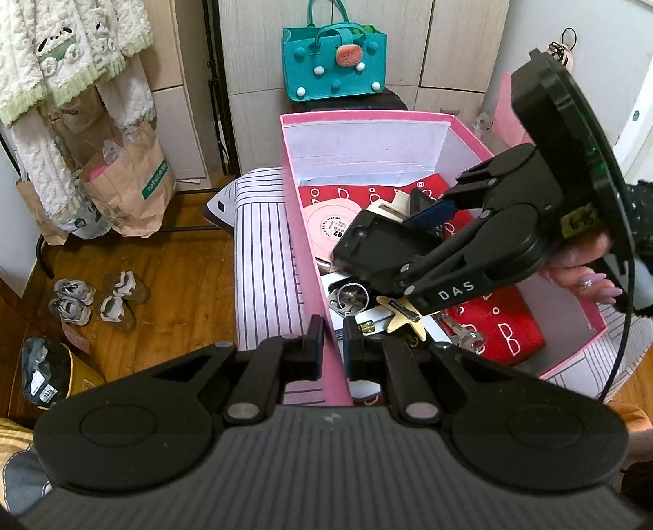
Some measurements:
The distance of the striped cloth at [265, 265] from the teal felt bag at [334, 65] is about 70.5 centimeters.
Between the wood floor at [183, 277] and the striped cloth at [265, 265], the one that comes first in depth is the striped cloth.
Comparing the teal felt bag at [334, 65] with the spot at pixel [275, 138], the nearer to the camera is the teal felt bag at [334, 65].
